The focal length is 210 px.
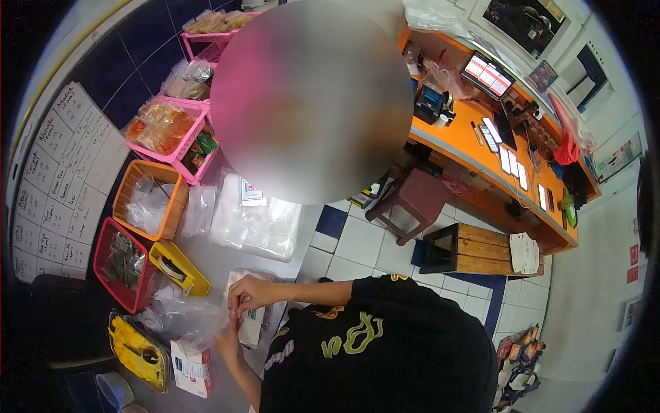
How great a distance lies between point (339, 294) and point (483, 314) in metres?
1.813

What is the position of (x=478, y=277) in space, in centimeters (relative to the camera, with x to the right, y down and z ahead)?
(128.1, 63.3, 144.3)

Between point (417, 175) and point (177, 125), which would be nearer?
point (177, 125)

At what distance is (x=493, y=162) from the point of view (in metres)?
0.776

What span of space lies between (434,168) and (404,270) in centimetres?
73.3

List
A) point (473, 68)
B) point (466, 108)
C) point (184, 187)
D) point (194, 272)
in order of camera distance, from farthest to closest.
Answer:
point (466, 108) > point (473, 68) > point (184, 187) > point (194, 272)

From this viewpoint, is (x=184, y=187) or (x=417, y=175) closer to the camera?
(x=184, y=187)

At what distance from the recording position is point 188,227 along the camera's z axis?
538mm

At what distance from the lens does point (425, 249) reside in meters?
1.479

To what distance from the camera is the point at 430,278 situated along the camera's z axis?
4.569 feet

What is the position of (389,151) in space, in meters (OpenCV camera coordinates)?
(0.347, -0.323, 1.211)

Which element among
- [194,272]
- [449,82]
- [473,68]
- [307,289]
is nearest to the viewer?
[307,289]

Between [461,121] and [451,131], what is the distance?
125 mm

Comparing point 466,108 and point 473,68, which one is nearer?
point 473,68

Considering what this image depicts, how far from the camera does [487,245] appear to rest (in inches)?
41.26

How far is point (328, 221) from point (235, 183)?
1006 millimetres

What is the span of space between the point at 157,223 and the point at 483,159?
1259 mm

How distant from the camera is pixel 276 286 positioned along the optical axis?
41.0 centimetres

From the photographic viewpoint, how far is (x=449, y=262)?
109.5cm

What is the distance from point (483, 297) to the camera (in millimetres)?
1373

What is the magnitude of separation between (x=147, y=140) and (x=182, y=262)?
36.4cm

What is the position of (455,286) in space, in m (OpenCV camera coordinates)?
(1.004, 0.653, 1.405)

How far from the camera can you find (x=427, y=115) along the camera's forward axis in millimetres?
750
